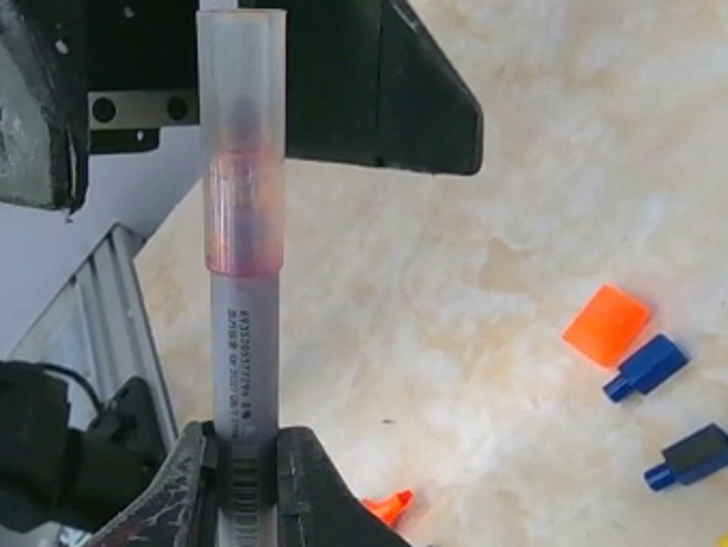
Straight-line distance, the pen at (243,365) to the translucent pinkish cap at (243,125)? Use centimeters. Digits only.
3.8
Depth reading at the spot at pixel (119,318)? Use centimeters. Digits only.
70.2
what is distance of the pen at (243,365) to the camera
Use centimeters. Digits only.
13.2
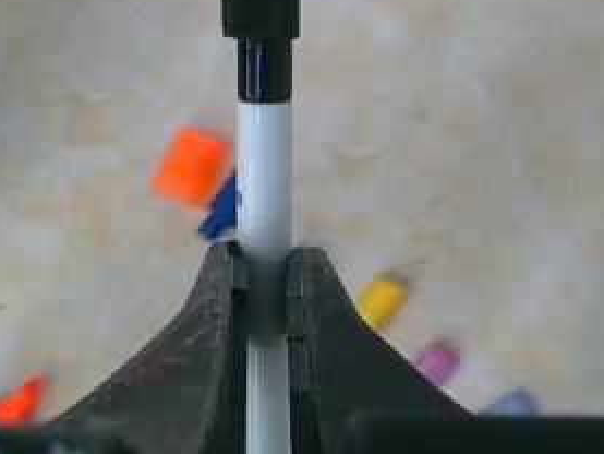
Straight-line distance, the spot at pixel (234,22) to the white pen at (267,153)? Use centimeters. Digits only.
2.1
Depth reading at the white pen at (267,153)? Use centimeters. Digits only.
13.7
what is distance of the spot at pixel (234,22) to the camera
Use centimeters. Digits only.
12.9
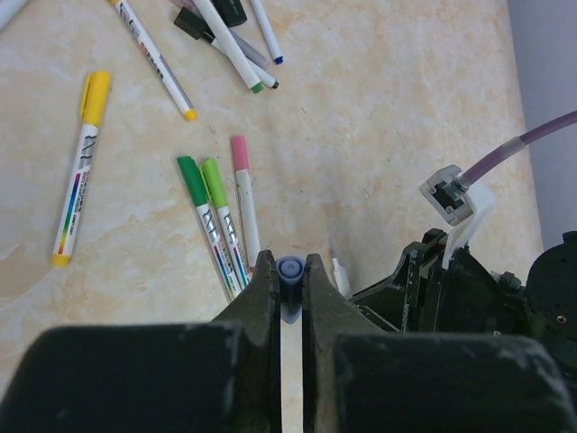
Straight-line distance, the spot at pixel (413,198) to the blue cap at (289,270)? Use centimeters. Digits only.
36.9
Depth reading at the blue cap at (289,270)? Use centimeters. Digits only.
12.2
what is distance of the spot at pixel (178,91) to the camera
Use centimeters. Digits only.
28.3
